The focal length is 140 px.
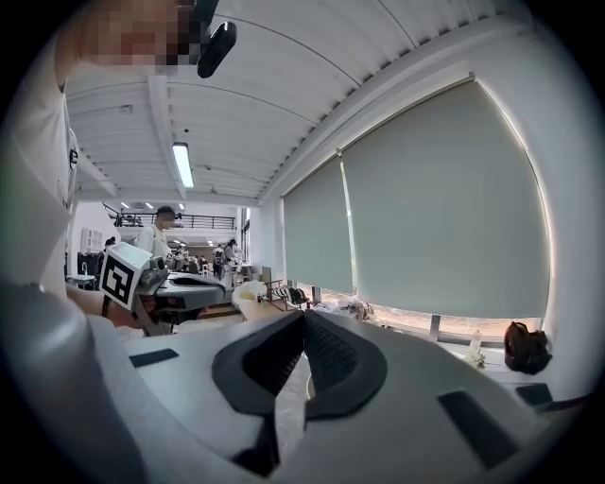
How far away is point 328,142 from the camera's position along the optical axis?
164.1 cm

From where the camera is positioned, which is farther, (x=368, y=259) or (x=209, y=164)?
(x=209, y=164)

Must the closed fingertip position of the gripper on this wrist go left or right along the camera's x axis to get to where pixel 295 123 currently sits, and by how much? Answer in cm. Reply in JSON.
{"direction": "left", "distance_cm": 9.5}

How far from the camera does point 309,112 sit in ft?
4.71

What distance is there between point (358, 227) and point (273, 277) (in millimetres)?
2239

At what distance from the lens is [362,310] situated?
1307 mm

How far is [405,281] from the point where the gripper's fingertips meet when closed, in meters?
1.39

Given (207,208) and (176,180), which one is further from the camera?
(207,208)

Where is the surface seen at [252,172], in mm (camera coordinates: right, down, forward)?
(-1023, -1343, 2664)

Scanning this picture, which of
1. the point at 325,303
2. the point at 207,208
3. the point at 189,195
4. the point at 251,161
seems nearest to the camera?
the point at 325,303

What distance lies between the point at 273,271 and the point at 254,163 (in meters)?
2.25

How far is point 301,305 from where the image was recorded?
2.13 metres

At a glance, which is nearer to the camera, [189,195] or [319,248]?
[319,248]

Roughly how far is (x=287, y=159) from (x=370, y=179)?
5.273 feet

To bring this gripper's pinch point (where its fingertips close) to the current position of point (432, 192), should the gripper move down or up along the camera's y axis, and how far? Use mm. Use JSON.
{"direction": "up", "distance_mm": 428}

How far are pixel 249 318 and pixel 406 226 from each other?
2.09 m

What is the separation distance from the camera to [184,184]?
6.694ft

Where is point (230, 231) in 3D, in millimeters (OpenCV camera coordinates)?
(-3201, -314, 5849)

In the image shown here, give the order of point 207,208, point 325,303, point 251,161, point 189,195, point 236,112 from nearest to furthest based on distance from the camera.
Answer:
1. point 236,112
2. point 325,303
3. point 251,161
4. point 189,195
5. point 207,208

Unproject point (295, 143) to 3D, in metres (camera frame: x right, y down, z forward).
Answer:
(-0.120, -1.492, 1.988)

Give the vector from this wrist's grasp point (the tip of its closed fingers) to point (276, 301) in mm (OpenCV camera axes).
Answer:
(-460, 1053, 2252)

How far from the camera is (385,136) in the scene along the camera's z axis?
119.5cm

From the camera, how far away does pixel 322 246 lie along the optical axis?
80.66 inches

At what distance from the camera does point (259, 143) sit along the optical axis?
189.3 cm

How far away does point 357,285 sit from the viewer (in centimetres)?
152.9

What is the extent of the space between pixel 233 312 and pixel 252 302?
0.99m

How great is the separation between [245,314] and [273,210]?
2170 mm
